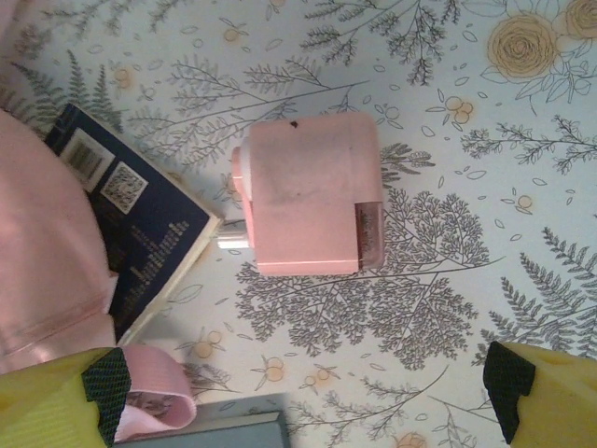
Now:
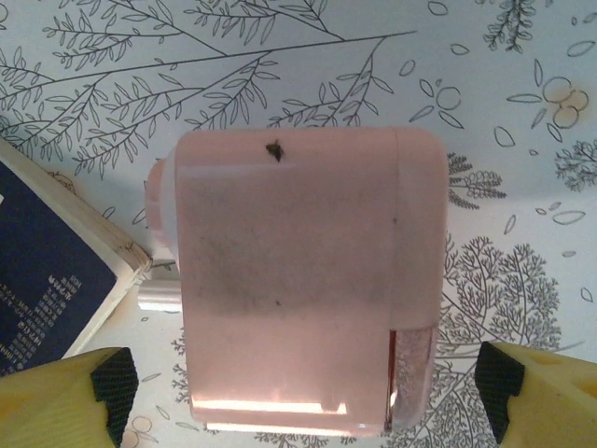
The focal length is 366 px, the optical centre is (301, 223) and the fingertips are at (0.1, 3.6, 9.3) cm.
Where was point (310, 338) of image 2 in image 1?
[315, 211]
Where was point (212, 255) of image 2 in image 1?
[267, 173]
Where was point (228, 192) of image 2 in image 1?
[273, 143]
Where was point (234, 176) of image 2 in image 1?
[276, 136]
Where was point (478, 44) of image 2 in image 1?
[404, 84]
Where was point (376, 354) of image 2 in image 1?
[348, 217]
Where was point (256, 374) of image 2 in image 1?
[290, 236]
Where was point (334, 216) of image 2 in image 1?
[322, 149]
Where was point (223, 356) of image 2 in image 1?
[273, 226]
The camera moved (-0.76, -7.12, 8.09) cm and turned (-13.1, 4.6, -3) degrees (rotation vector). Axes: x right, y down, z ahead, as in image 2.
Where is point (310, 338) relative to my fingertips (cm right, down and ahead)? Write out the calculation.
In image 1: (315, 211)
Lens distortion: small
Without the rotation = (315, 211) rotated by (13.1, -4.6, 3) degrees = (288, 125)
Disparity in y = 125 - 338 = -213 px
Pixels from centre = 125 - 223 = -98 px
Depth = (focal length × move down - pixels from centre × move ahead) / disparity = (366 × (-7.12) - (-98) × 8.09) / (-213) = (-2605.92 - (-792.82)) / (-213) = -1813.1 / (-213) = 8.5 cm
Right of the camera = (x - centre x) × depth / focal length = (310 - 301) × 8.5 / 366 = 0.2 cm
Down from the camera = (y - centre y) × depth / focal length = (338 - 223) × 8.5 / 366 = 2.7 cm
Offset = (right, down, depth) - fingertips = (0.2, 2.7, 8.5) - (0.1, 3.6, 9.3) = (0.1, -0.9, -0.8) cm
Between the fingers? maybe
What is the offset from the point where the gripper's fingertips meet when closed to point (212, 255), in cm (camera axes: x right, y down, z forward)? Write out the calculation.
In image 1: (267, 173)
Lens distortion: small
Without the rotation = (267, 173) rotated by (13.1, -4.6, 3) degrees = (239, 80)
Disparity in y = 80 - 255 = -175 px
Pixels from centre = 80 - 223 = -143 px
Depth = (focal length × move down - pixels from centre × move ahead) / disparity = (366 × (-7.12) - (-143) × 8.09) / (-175) = (-2605.92 - (-1156.87)) / (-175) = -1449.05 / (-175) = 8.3 cm
Right of the camera = (x - centre x) × depth / focal length = (212 - 301) × 8.3 / 366 = -2.0 cm
Down from the camera = (y - centre y) × depth / focal length = (255 - 223) × 8.3 / 366 = 0.7 cm
Offset = (right, down, depth) - fingertips = (-2.0, 0.7, 8.3) - (0.1, 3.6, 9.3) = (-2.1, -2.9, -1.0) cm
Between the fingers? no
